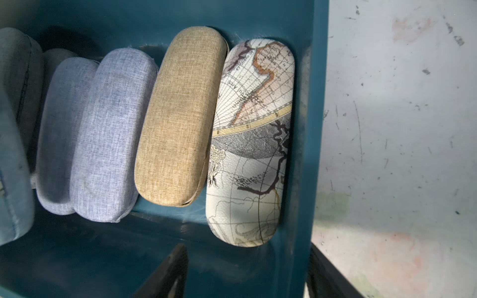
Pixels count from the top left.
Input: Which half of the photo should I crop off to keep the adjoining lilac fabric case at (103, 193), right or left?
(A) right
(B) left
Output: A
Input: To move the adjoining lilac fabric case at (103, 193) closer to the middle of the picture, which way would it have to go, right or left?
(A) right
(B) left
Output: A
